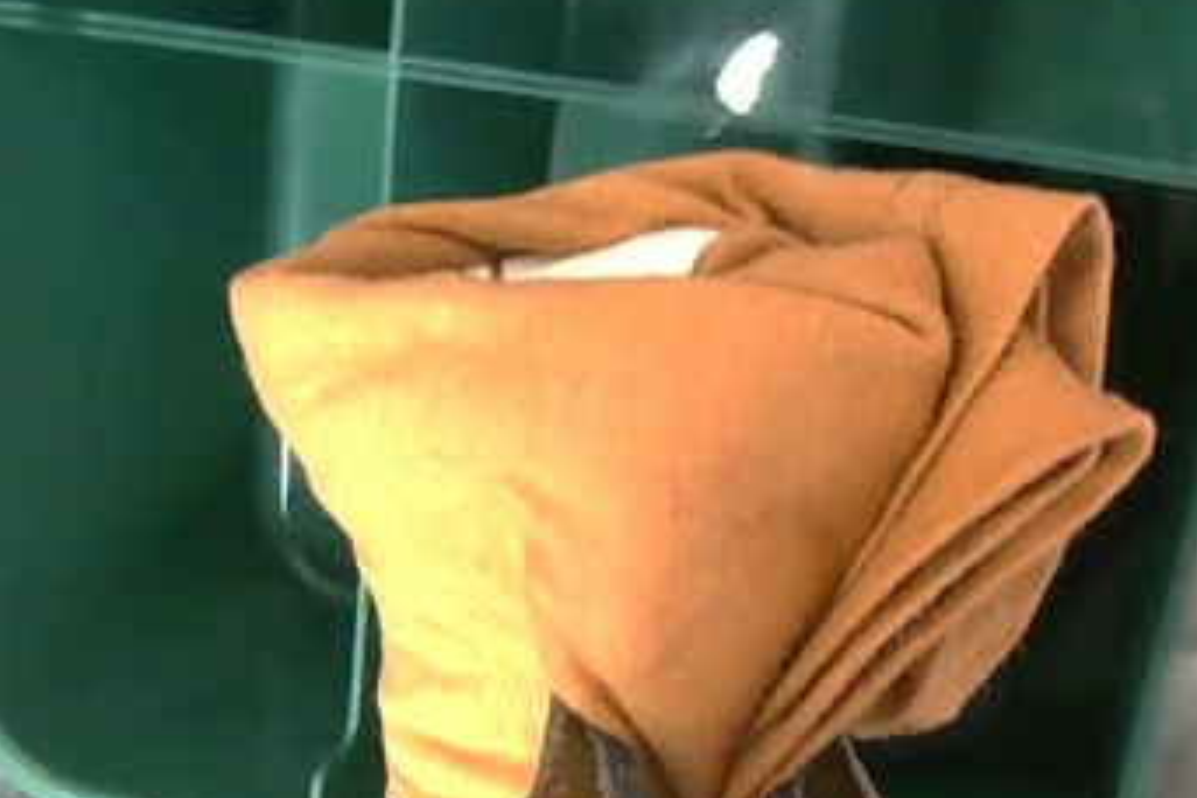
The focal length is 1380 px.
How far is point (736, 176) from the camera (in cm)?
12.1
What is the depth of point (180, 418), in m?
0.250
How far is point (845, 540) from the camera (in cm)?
10.7
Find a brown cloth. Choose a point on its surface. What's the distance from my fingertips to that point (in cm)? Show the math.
Where the fingertips would meet: at (718, 705), depth ≈ 14.9 cm
Brown cloth: at (757, 502), depth ≈ 10.5 cm
Ahead = object depth − fingertip depth = 10.5 − 14.9 = -4.4 cm
Right of the fingertips ≈ 0.3 cm
Down from the fingertips ≈ -2.1 cm
Total distance = √(ahead² + right² + down²) = √((-4.4)² + 0.3² + (-2.1)²) = 4.9 cm
